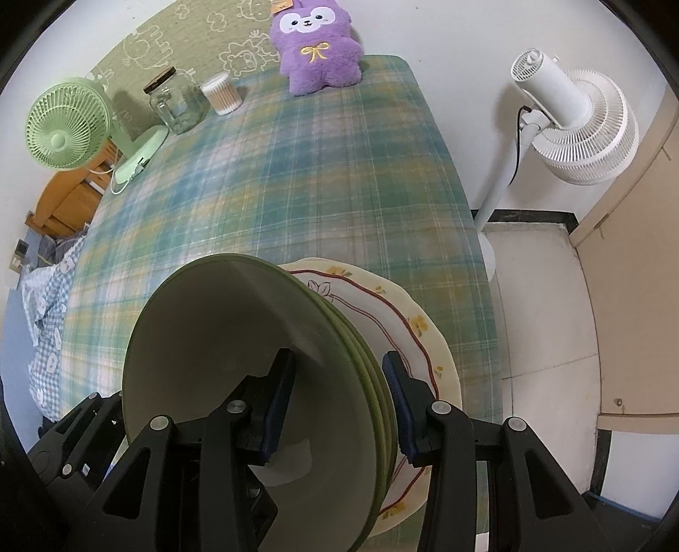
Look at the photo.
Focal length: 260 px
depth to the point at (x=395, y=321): 0.151 m
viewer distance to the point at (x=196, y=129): 0.378 m
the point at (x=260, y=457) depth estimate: 0.062 m
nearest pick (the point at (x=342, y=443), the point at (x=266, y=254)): the point at (x=342, y=443)
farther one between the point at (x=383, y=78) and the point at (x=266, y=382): the point at (x=383, y=78)
